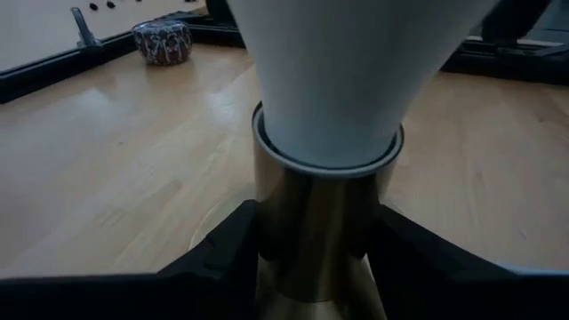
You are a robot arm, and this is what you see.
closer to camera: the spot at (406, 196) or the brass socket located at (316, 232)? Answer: the brass socket located at (316, 232)
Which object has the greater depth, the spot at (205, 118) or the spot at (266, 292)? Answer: the spot at (205, 118)
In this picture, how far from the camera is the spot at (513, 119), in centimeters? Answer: ~20 cm
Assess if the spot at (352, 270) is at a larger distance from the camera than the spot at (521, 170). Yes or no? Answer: no
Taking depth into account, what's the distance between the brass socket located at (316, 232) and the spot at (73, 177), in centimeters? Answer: ~15 cm
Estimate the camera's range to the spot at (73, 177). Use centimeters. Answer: ~16 cm
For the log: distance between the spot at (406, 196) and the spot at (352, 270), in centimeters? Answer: ~7 cm
